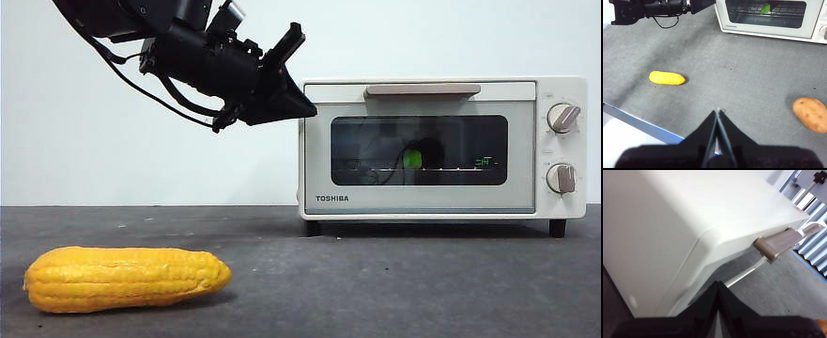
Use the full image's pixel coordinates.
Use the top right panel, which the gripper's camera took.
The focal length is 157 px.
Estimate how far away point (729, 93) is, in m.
0.492
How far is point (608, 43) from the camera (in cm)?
77.3
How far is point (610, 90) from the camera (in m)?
0.618
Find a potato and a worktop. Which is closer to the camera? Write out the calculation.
Potato: at (812, 113), depth ≈ 35.7 cm
Worktop: at (750, 81), depth ≈ 49.5 cm
Depths: 35.7 < 49.5
Closer: potato
